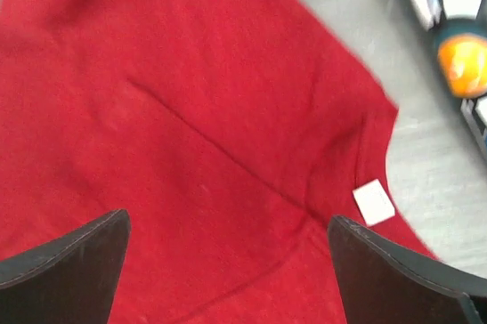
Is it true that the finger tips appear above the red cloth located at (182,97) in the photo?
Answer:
no
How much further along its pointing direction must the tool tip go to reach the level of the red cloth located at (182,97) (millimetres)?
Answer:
142 mm
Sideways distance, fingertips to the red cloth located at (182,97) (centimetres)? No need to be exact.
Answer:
left by 4 cm
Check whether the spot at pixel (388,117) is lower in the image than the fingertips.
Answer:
no
